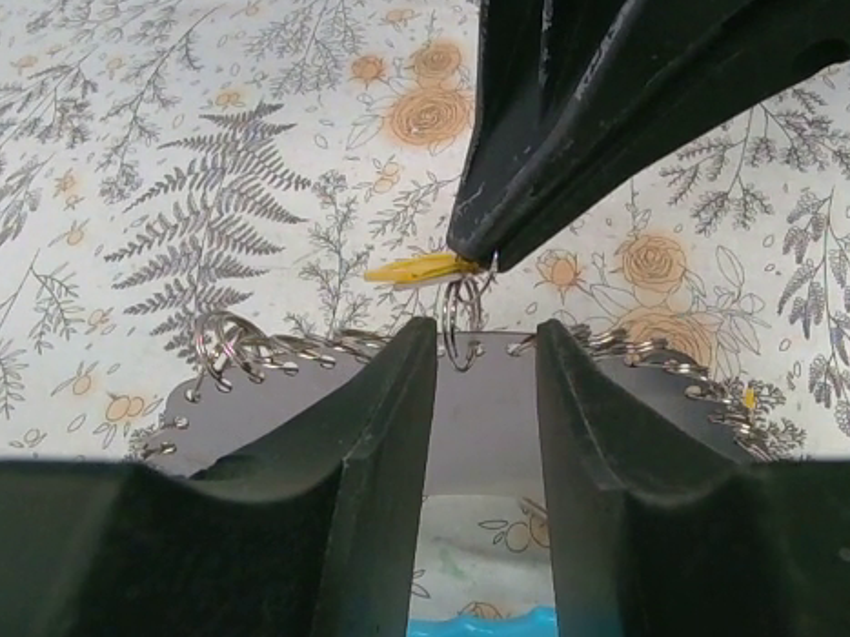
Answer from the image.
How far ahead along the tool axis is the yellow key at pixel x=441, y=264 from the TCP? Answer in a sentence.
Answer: In the pointing direction, the distance still to close between the jaws and the yellow key at pixel x=441, y=264 is 1.8 cm.
